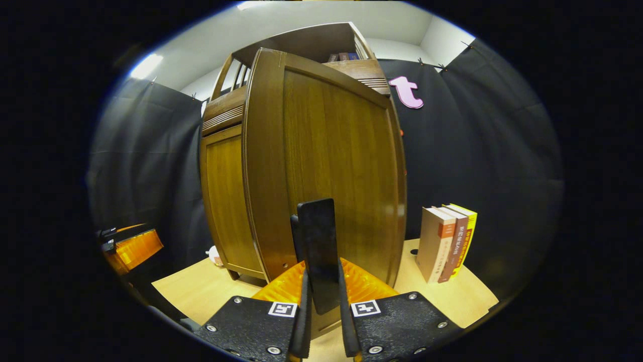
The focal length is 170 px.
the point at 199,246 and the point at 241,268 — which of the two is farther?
the point at 199,246

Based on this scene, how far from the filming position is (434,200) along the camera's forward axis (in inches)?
30.04

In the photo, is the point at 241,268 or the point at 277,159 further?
the point at 241,268

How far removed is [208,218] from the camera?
1.426 ft

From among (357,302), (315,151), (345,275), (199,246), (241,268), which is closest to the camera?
(357,302)

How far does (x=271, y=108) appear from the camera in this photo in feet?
0.449

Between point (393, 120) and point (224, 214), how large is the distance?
21.05 inches

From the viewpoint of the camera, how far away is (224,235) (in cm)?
43.1

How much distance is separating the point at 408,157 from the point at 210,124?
0.935m

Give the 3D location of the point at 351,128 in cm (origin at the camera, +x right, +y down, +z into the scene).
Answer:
(4.2, -9.2, 21.9)

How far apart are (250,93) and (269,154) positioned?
0.238 feet

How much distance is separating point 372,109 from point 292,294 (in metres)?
0.320

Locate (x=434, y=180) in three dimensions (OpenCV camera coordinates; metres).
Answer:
(0.634, -0.027, 0.756)

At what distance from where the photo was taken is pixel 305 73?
0.536ft

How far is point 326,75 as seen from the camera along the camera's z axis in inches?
7.18

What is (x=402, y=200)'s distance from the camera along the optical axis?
0.318 m

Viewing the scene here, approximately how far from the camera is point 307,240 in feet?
0.369

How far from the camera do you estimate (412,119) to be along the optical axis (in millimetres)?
763

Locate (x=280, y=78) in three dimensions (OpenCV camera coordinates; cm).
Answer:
(-4.8, -13.5, 13.9)

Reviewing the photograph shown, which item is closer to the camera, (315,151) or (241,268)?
(315,151)

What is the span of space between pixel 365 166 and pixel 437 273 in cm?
50.3

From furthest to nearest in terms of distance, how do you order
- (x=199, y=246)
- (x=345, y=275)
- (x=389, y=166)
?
(x=199, y=246) → (x=389, y=166) → (x=345, y=275)
